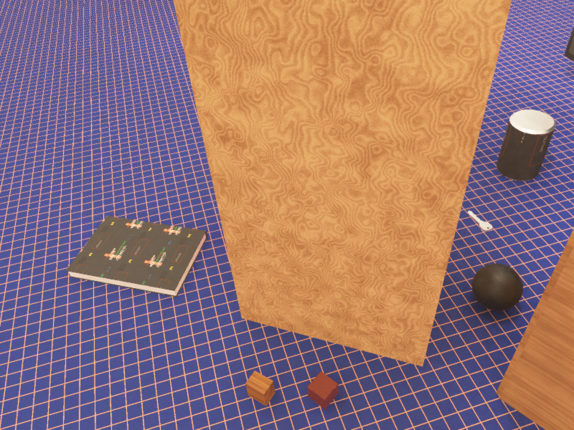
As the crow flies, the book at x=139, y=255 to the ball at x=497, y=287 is 54.4 cm.
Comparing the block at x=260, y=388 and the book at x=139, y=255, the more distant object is the book.
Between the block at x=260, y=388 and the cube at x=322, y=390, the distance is 7.7 cm.
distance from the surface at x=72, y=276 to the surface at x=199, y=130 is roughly 43.7 cm
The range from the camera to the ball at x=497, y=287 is 67.2 cm.
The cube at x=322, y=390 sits 61.4 cm from the camera.
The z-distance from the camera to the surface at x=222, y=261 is 81.4 cm.
